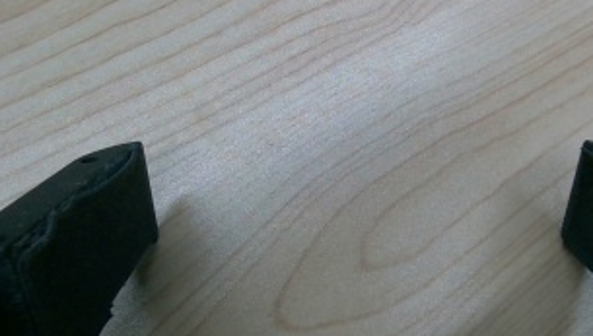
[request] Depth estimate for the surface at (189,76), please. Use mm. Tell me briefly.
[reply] Approximately 115 mm.
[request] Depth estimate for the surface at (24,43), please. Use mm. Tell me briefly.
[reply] Approximately 122 mm.
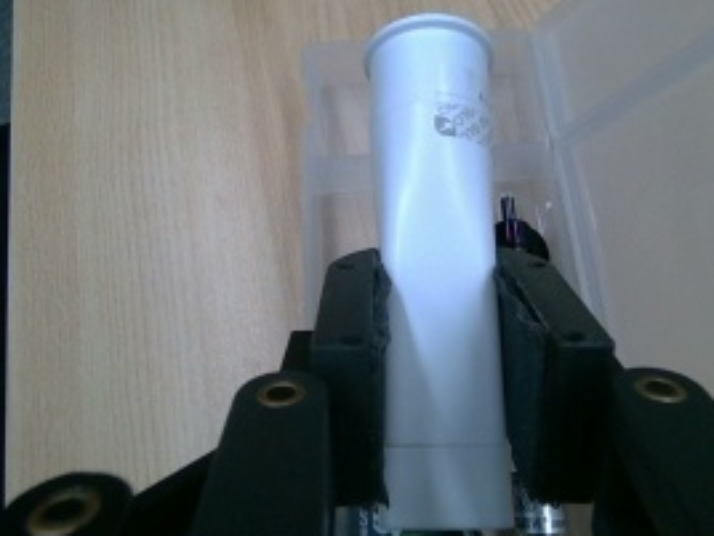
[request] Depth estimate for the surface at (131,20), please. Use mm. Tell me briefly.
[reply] Approximately 216 mm.
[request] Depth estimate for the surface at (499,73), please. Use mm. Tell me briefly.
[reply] Approximately 196 mm.
